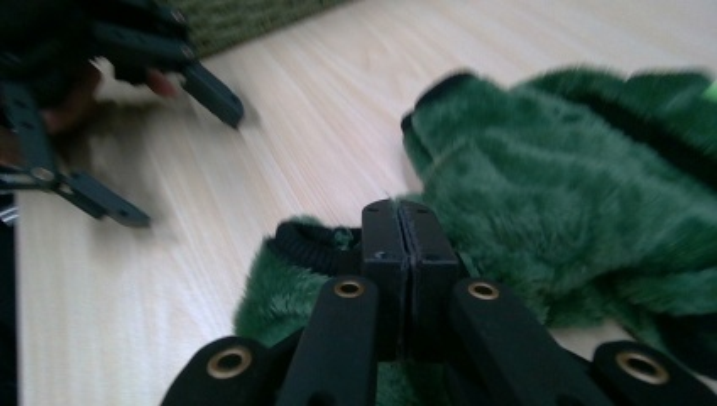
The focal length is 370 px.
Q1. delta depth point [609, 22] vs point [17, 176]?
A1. 9.2 cm.

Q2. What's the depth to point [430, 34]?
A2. 27.3 cm.

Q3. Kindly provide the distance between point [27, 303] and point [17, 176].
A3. 6.7 cm.

